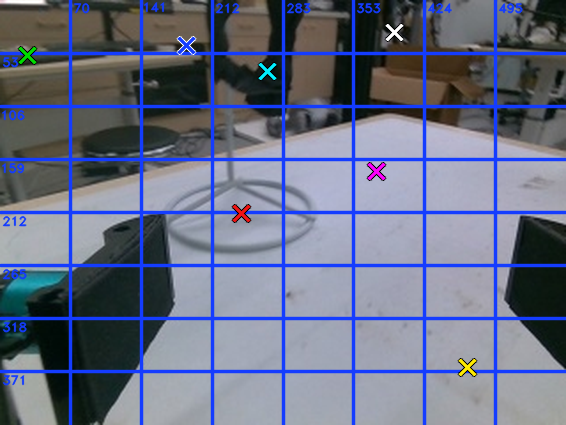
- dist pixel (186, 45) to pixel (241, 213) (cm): 256.6
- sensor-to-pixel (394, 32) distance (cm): 322.4
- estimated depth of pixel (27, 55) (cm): 127.3
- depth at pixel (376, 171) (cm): 46.1
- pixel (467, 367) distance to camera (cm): 20.0
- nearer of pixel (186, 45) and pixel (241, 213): pixel (241, 213)
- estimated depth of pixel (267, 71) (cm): 28.5
